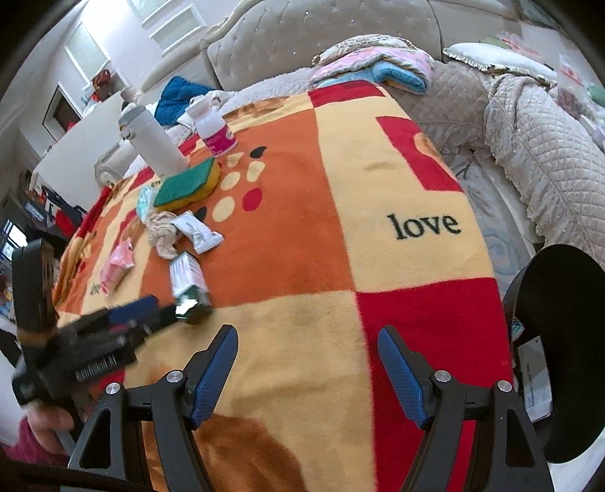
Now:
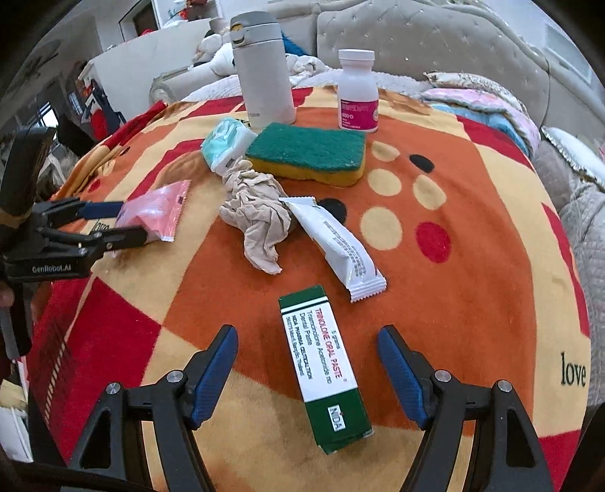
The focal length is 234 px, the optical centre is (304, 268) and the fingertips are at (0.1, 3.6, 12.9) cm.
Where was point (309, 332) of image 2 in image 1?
[177, 270]
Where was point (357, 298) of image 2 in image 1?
[202, 251]
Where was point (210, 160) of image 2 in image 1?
[141, 218]
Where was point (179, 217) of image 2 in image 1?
[132, 255]
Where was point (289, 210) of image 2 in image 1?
[174, 225]
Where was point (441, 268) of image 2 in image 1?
[254, 211]
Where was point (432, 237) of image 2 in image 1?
[251, 197]
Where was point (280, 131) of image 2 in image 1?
[169, 183]
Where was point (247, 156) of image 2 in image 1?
[154, 206]
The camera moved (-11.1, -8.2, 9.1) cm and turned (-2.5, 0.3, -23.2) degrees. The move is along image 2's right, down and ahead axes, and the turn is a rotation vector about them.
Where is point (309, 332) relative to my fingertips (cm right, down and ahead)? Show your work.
Same point in image 1: (177, 270)
Lens distortion: too large to triangulate
Depth: about 10.1 cm
Right of the camera = (x - centre x) * depth / focal length = (309 - 304) * 10.1 / 234 = 0.2 cm
Down from the camera = (y - centre y) * depth / focal length = (332 - 268) * 10.1 / 234 = 2.8 cm
Offset = (right, down, depth) - fingertips = (0.2, 2.8, 10.1) - (0.1, 3.6, 12.9) = (0.1, -0.8, -2.8) cm
Would the fingertips close on that exact spot? maybe
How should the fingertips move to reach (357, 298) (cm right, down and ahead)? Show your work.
Same point in image 1: (202, 251)
Lens distortion: too large to triangulate
Depth: about 11.9 cm
Right of the camera = (x - centre x) * depth / focal length = (357 - 304) * 11.9 / 234 = 2.7 cm
Down from the camera = (y - centre y) * depth / focal length = (298 - 268) * 11.9 / 234 = 1.5 cm
Offset = (right, down, depth) - fingertips = (2.7, 1.5, 11.9) - (0.1, 3.6, 12.9) = (2.6, -2.1, -1.0) cm
Would the fingertips close on that exact spot? no
